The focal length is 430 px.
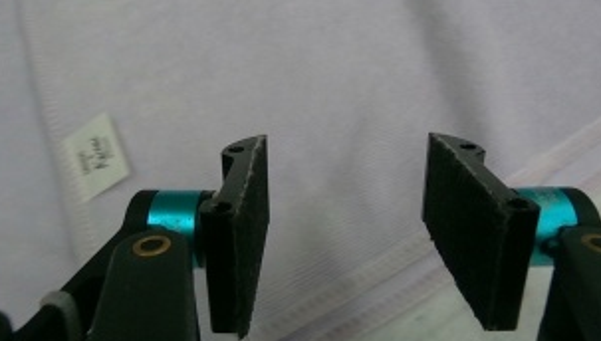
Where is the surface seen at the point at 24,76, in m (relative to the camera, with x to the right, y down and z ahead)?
(-0.113, -0.039, 0.176)

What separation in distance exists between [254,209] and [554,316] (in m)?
0.057

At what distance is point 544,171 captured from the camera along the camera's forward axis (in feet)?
0.486

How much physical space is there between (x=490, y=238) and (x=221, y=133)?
0.108 metres

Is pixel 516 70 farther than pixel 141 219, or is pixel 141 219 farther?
pixel 516 70

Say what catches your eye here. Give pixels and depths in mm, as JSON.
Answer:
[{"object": "small white tag", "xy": [96, 155], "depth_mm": 156}]

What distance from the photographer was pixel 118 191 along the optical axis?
0.149 metres

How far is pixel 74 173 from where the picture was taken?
0.153 meters

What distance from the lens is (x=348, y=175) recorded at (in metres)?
0.148

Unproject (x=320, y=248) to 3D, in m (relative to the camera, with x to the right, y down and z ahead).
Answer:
(0.006, 0.024, 0.137)

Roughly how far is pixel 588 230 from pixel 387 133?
0.293 feet

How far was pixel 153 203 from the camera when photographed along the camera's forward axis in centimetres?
8.2

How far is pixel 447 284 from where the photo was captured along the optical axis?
132 mm

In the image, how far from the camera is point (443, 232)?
9.4 cm

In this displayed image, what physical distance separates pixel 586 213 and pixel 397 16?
13.1cm

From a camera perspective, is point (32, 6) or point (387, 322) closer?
point (387, 322)

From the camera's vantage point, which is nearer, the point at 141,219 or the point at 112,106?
the point at 141,219

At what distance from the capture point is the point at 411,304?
12.9 centimetres
